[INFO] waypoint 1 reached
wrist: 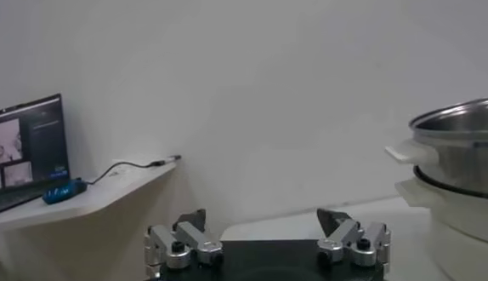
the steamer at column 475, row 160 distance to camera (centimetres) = 29.0
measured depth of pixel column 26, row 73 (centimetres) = 81.4
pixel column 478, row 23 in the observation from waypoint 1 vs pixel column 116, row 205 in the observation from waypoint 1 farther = pixel column 116, row 205 in the observation from waypoint 1
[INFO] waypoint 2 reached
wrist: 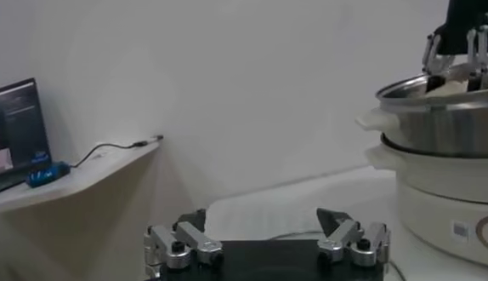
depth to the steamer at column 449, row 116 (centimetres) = 30.2
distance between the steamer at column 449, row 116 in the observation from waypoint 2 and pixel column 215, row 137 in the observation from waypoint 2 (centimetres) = 54.9
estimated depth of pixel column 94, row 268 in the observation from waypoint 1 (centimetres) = 86.2
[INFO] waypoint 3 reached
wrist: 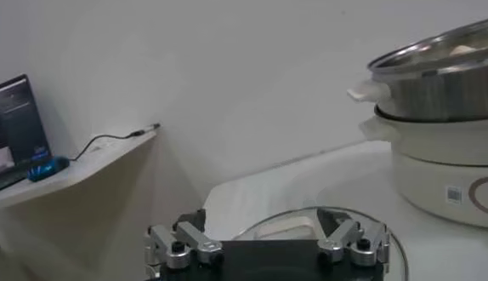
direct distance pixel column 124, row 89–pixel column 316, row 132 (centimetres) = 53.0
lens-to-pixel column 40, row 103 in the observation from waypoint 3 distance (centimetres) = 80.3
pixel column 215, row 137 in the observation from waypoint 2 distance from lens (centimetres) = 76.0
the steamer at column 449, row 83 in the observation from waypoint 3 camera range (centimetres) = 29.3
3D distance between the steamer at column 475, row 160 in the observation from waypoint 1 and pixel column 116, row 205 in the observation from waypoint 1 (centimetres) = 82.9
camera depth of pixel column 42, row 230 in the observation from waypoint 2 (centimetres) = 88.6
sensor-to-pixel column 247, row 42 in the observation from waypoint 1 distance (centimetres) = 69.2
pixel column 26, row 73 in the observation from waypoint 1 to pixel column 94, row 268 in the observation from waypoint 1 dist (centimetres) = 61.6
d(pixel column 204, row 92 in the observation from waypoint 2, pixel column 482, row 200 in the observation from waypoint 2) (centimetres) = 60.1
